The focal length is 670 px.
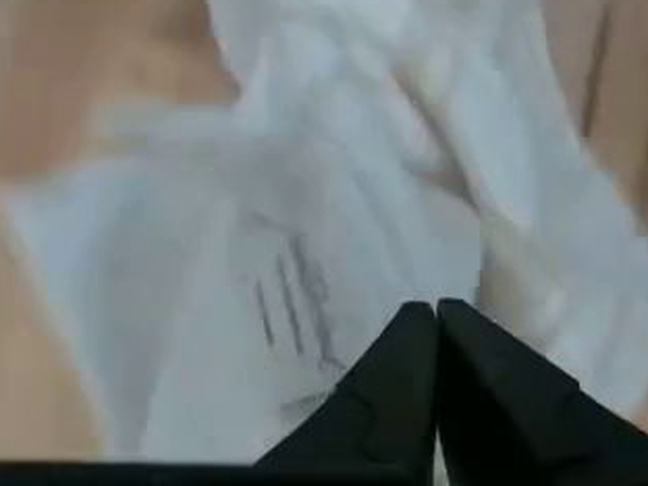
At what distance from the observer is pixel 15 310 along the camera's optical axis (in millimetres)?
280

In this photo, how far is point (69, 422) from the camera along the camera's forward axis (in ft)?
0.87

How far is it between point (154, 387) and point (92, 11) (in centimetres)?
18.4

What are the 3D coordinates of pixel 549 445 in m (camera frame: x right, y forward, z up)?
(0.021, 0.061, -0.019)

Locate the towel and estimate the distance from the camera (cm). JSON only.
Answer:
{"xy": [379, 287], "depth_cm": 28.2}

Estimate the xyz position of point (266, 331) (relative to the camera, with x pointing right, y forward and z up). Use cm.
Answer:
(-2.3, 27.6, -3.6)

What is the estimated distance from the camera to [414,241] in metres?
0.29

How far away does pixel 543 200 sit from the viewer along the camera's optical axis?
0.971ft

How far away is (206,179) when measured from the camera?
0.30 metres

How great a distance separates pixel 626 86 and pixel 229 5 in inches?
7.77

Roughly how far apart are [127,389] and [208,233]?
0.232ft

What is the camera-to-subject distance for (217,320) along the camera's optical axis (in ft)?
0.91

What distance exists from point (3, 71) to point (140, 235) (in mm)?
108

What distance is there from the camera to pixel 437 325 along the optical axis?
0.10m

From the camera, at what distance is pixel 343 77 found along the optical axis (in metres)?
0.31
